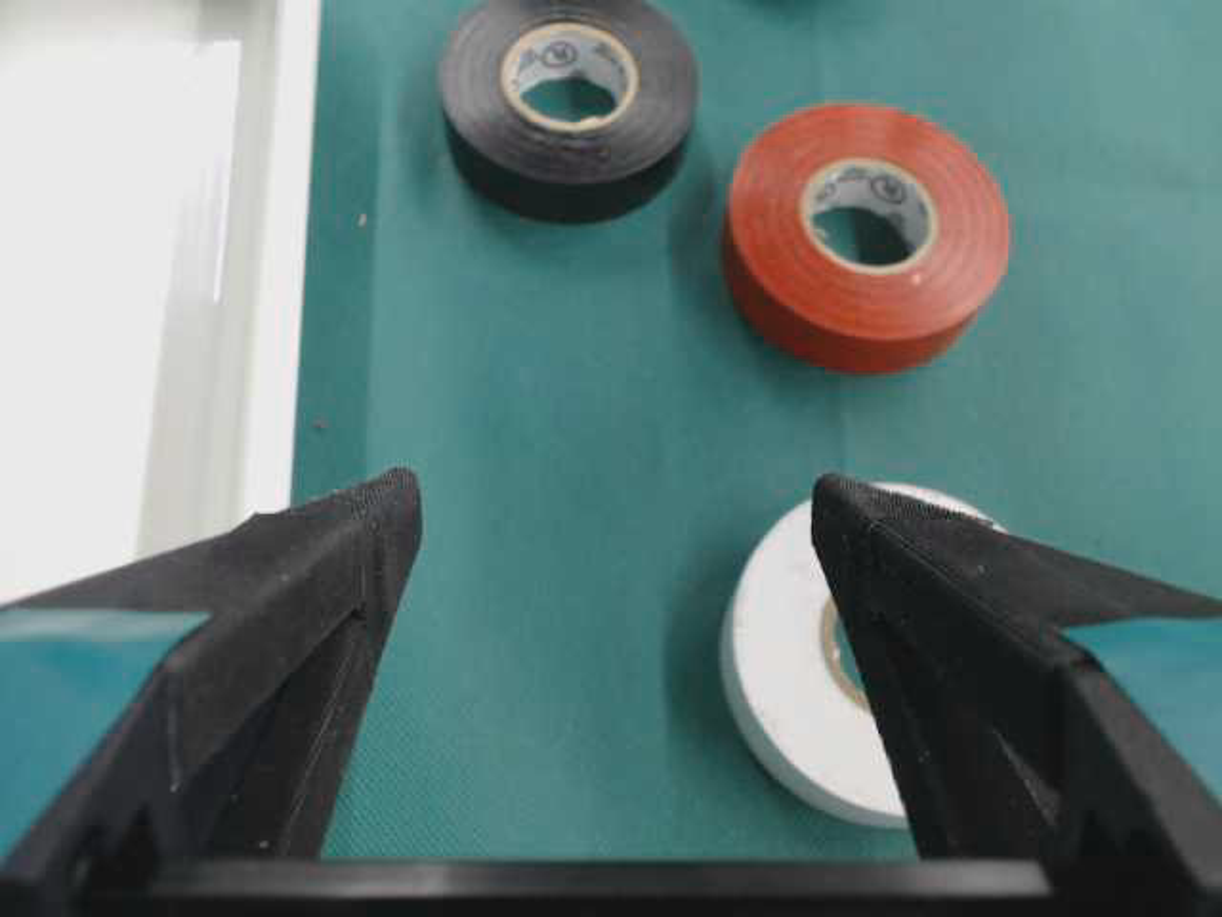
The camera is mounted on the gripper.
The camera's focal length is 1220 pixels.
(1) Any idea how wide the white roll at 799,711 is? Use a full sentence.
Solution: The white roll at 799,711 measures 2.6 cm across.
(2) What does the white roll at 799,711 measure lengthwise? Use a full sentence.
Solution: A ruler laid along the white roll at 799,711 would read about 5.9 cm.
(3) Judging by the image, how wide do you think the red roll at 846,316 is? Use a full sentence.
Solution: The red roll at 846,316 measures 7.4 cm across.
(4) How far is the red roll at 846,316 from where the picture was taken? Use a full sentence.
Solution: The range from the camera to the red roll at 846,316 is 30.4 cm.
